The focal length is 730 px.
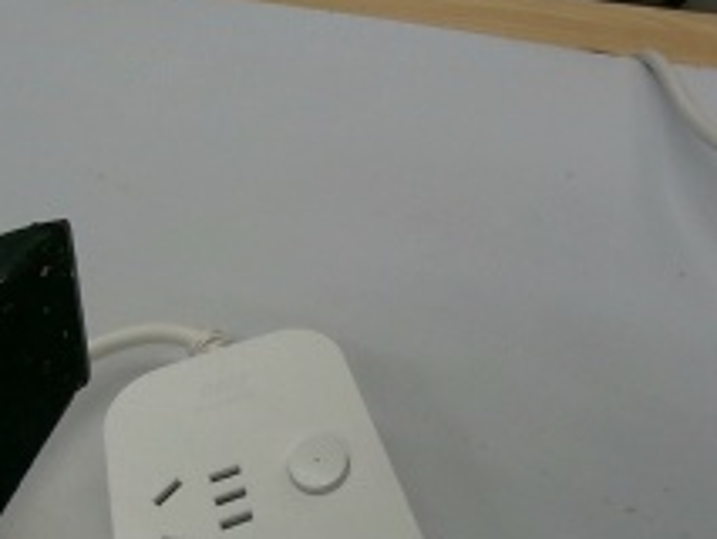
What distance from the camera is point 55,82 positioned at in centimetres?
40.6

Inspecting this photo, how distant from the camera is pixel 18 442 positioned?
0.081 m

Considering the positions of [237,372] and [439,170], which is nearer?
[237,372]

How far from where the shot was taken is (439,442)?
0.720ft

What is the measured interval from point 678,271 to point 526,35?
22.3 cm

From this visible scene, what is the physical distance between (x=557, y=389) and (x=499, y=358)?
0.020m

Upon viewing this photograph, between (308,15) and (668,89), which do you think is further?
(308,15)

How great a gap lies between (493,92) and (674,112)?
85 mm

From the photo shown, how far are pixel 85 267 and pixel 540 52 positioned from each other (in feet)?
0.838

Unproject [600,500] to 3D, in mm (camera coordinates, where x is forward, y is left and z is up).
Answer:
(203, -66, -62)

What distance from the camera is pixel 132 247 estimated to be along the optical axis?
29.4 centimetres

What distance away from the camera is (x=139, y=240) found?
0.976 ft

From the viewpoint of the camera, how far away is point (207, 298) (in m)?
0.271

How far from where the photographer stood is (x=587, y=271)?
26.5cm

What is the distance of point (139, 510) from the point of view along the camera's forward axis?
0.580ft

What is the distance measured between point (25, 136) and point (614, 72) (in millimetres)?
300

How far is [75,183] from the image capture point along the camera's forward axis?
1.085 ft

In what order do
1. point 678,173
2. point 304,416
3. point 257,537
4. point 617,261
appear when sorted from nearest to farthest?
point 257,537 → point 304,416 → point 617,261 → point 678,173

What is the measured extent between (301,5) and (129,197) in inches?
9.53

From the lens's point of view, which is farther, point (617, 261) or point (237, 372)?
point (617, 261)

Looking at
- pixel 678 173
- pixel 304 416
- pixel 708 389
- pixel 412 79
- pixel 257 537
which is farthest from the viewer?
pixel 412 79

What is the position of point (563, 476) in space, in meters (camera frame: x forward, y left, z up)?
(0.209, -0.057, -0.058)

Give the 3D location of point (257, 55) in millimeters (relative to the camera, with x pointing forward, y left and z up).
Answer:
(409, 57, 122)
